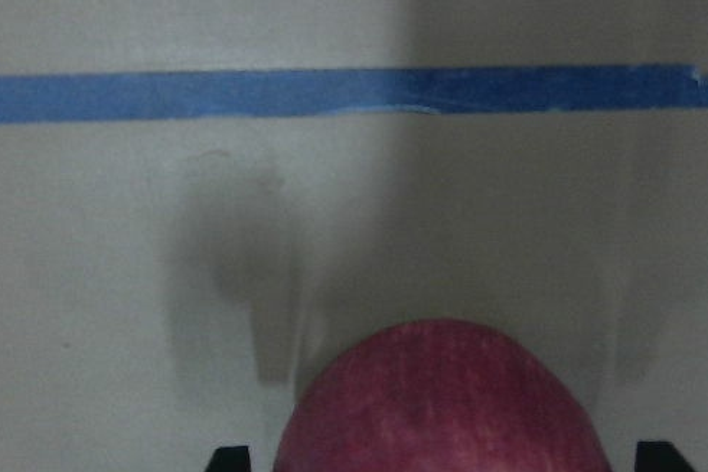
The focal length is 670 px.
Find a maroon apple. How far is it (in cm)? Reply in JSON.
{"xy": [436, 449], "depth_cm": 12.3}
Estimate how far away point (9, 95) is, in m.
0.139
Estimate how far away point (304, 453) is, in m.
0.133
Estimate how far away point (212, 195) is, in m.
0.149
